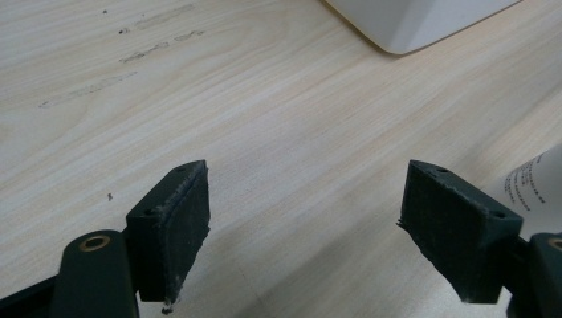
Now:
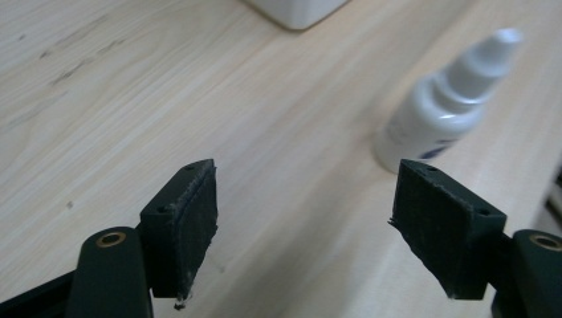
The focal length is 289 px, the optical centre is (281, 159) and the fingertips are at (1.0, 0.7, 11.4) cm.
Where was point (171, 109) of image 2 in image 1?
[242, 111]
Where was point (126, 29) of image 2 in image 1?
[209, 22]
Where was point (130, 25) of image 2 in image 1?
[214, 18]
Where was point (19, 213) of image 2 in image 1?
[54, 193]
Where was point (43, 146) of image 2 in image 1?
[97, 124]
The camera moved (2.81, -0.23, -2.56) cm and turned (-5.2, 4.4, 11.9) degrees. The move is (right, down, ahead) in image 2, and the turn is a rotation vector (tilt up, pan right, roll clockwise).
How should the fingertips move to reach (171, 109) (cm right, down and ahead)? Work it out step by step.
In image 1: (242, 111)
Lens distortion: small
Without the rotation = (242, 111) rotated by (5.2, -4.4, -11.9) degrees = (206, 95)
Shift in x = 206 − 171 = 35 px
Pixels from centre = 206 − 281 = -75 px
Depth = (focal length × move right − pixels from centre × move ahead) ÷ shift = (289 × 2.81 − (-75) × (-2.56)) ÷ 35 = (812.09 − 192) ÷ 35 = 620.09 ÷ 35 = 17.7 cm
Right of the camera = (x − centre x) × depth ÷ focal length = (171 − 281) × 17.7 ÷ 289 = -6.7 cm
Down from the camera = (y − centre y) × depth ÷ focal length = (109 − 159) × 17.7 ÷ 289 = -3.1 cm
From the fingertips = (right, down, depth) − fingertips = (-6.7, -3.1, 17.7) − (1.0, 0.7, 11.4) = (-7.7, -3.8, 6.3) cm
Is that point where the fingertips would close? no
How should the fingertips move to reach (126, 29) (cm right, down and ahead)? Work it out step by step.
In image 1: (209, 22)
Lens distortion: small
Without the rotation = (209, 22) rotated by (5.2, -4.4, -11.9) degrees = (149, 6)
Shift in x = 149 − 126 = 23 px
Pixels from centre = 149 − 281 = -132 px
Depth = (focal length × move right − pixels from centre × move ahead) ÷ shift = (289 × 2.81 − (-132) × (-2.56)) ÷ 23 = (812.09 − 337.92) ÷ 23 = 474.17 ÷ 23 = 20.6 cm
Right of the camera ≈ -11.2 cm
Down from the camera ≈ -9.3 cm
From the fingertips = (right, down, depth) − fingertips = (-11.2, -9.3, 20.6) − (1.0, 0.7, 11.4) = (-12.2, -10.0, 9.2) cm
Is that point where the fingertips would close? no
